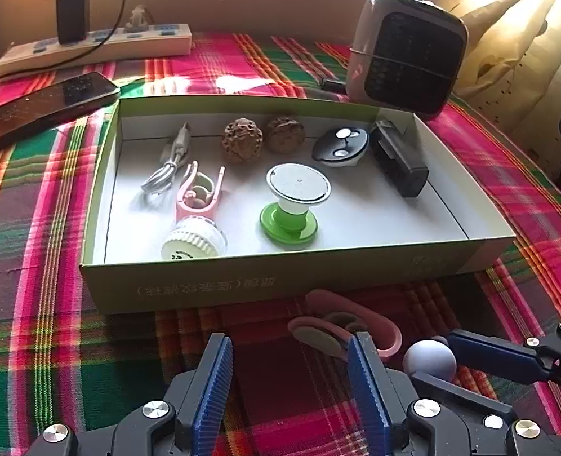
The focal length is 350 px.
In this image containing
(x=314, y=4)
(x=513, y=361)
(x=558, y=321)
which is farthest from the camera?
(x=314, y=4)

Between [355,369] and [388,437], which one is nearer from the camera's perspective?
[388,437]

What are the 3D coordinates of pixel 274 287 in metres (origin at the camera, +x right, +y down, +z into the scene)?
(-0.003, 0.026, 0.150)

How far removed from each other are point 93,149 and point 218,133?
0.306 feet

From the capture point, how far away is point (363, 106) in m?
0.262

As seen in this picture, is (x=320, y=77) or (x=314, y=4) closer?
(x=320, y=77)

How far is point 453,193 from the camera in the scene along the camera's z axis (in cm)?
24.0

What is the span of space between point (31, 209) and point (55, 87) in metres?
0.164

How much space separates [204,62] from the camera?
369mm

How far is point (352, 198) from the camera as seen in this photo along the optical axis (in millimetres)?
229

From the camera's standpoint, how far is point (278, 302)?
0.163 m

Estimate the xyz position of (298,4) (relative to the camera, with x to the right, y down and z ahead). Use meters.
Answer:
(0.027, -0.374, 0.494)

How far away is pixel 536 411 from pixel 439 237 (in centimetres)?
13.4

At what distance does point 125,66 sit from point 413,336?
38.2 centimetres

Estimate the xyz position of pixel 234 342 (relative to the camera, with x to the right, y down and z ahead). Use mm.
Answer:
(-21, 50, 146)

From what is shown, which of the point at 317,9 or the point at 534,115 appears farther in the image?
the point at 534,115

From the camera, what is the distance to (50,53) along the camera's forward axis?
0.999 feet

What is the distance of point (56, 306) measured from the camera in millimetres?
137

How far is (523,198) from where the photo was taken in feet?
0.989

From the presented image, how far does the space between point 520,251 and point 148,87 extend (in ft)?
1.182

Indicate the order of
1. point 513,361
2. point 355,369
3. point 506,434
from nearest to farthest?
point 506,434 → point 355,369 → point 513,361

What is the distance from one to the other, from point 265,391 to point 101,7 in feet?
1.858

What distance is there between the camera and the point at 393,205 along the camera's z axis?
0.765ft
